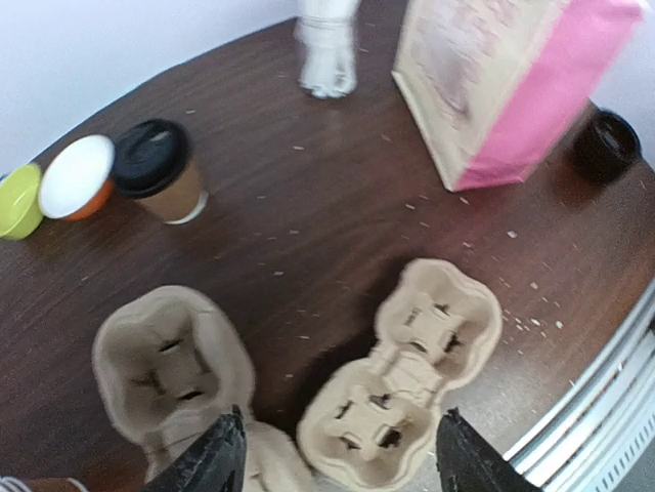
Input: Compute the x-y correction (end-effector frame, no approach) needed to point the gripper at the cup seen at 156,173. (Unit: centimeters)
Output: Shift 17 cm to the left and 4 cm up.
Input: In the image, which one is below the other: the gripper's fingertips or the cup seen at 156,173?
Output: In the image, the gripper's fingertips are below the cup seen at 156,173.
